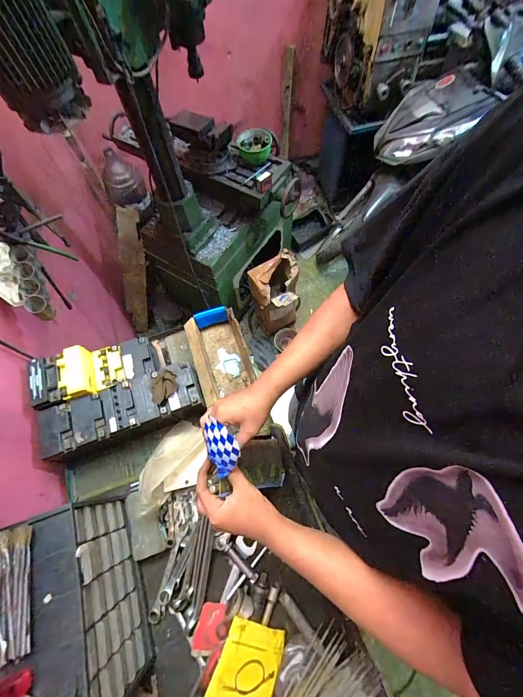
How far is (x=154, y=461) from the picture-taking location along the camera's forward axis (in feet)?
2.093

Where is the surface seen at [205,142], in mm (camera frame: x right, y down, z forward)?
(-203, -748, 1050)

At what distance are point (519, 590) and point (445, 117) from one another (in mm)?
1448

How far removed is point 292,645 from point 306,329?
58.9 cm

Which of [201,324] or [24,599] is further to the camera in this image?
[201,324]

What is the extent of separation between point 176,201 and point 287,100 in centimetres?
121.5

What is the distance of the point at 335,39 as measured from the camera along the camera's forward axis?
3.963 ft

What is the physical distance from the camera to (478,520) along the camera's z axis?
0.207 meters

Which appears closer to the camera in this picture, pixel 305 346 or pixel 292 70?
pixel 305 346

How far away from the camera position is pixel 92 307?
135.7 centimetres

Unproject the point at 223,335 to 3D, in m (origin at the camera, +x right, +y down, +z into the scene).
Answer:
(-0.105, -0.035, 0.812)

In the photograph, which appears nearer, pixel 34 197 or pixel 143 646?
pixel 143 646

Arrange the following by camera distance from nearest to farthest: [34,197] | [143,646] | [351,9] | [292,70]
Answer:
[143,646] < [351,9] < [34,197] < [292,70]

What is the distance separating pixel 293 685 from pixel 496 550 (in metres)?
0.570

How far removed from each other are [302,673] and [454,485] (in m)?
0.568

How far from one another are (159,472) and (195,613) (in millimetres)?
268

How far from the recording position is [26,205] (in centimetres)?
60.6

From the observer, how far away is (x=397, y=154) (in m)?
1.216

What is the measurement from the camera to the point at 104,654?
436mm

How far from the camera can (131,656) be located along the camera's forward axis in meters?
0.490

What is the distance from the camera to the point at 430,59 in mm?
1192

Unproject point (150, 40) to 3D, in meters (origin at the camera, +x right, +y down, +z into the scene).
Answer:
(-0.285, -0.790, 0.742)

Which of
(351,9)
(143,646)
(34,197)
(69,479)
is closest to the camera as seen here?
(143,646)
